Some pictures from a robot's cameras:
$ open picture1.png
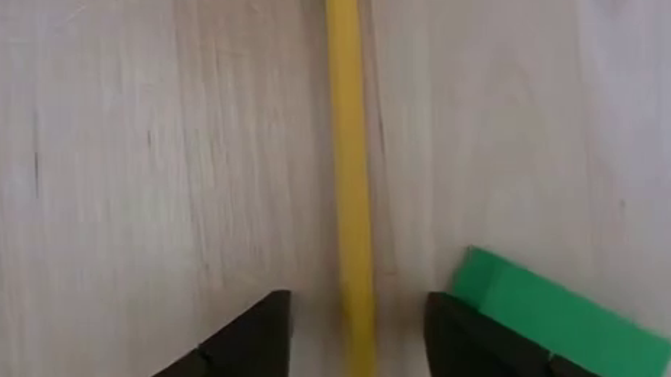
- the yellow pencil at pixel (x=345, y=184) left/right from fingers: 3 mm left
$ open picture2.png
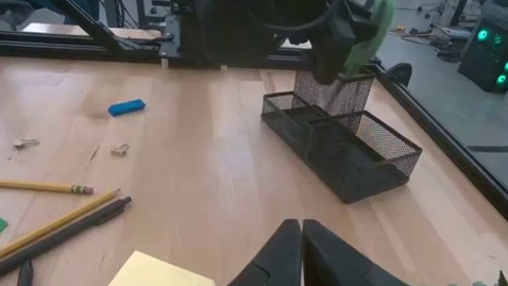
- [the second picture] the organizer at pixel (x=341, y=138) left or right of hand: right
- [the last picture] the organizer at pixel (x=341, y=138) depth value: 477 mm
